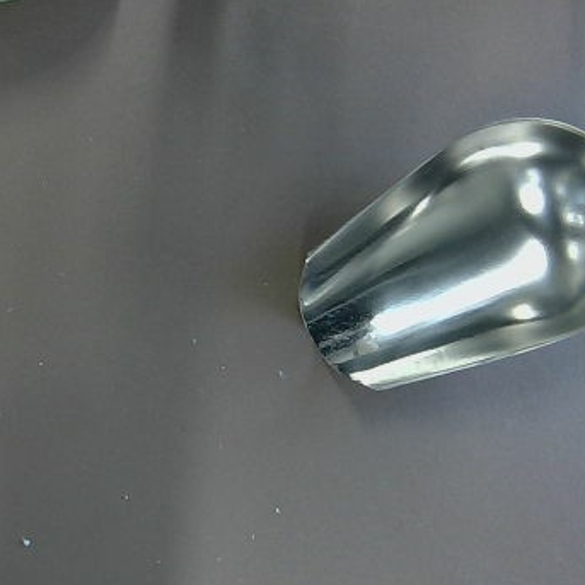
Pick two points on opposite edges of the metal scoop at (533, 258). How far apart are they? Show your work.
Physical span: about 9.7 cm
Opposite edges: (490, 127), (560, 338)
Span in pixels = sqrt((560 - 490)^2 + (338 - 127)^2) = 222 px
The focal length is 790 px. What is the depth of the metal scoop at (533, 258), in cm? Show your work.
Depth = focal length * physical span / span in pixels = 790 * 9.7 / 222 = 34.5 cm
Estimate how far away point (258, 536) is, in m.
0.362
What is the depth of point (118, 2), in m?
0.401
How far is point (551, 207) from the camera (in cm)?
33.8
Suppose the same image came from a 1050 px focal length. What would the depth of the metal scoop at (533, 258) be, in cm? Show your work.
Depth = focal length * physical span / span in pixels = 1050 * 9.7 / 222 = 45.9 cm
